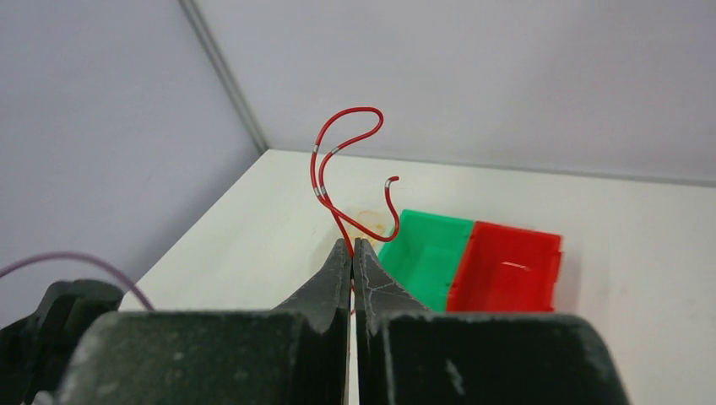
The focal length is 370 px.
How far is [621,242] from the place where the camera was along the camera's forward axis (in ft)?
1.809

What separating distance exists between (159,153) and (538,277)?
0.816m

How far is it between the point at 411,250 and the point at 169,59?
2.278ft

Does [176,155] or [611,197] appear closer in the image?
[611,197]

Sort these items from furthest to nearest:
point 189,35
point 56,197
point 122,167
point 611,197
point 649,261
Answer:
point 189,35, point 122,167, point 56,197, point 611,197, point 649,261

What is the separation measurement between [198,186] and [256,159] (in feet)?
0.680

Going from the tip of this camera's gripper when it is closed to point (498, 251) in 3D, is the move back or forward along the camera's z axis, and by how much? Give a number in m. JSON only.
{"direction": "forward", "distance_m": 0.414}

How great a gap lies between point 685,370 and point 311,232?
594 millimetres

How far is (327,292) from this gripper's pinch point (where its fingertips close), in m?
0.061

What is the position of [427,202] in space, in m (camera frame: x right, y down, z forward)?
(0.143, -0.004, 0.731)

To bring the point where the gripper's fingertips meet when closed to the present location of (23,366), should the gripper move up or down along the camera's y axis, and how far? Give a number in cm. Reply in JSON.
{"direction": "down", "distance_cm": 14.9}

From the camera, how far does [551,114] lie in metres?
0.648

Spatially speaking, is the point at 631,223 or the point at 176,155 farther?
the point at 176,155

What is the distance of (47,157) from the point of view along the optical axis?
2.171ft

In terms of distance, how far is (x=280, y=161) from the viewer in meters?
1.000

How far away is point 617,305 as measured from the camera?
0.485 metres

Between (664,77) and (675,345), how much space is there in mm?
380

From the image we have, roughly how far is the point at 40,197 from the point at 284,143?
56.0 cm

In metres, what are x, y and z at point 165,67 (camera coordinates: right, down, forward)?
(-0.433, -0.310, 0.825)

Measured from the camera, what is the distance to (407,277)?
60.9 cm

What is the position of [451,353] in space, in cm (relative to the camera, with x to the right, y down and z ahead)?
(0.8, 1.3, 3.2)

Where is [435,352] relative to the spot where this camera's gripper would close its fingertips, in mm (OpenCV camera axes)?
(9, -4, -117)

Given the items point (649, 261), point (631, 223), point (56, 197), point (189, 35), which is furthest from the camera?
point (189, 35)

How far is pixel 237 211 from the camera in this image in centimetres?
88.4

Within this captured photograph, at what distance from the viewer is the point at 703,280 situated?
48.0cm

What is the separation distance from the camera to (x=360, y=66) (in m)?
0.759

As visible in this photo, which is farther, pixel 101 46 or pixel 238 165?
pixel 238 165
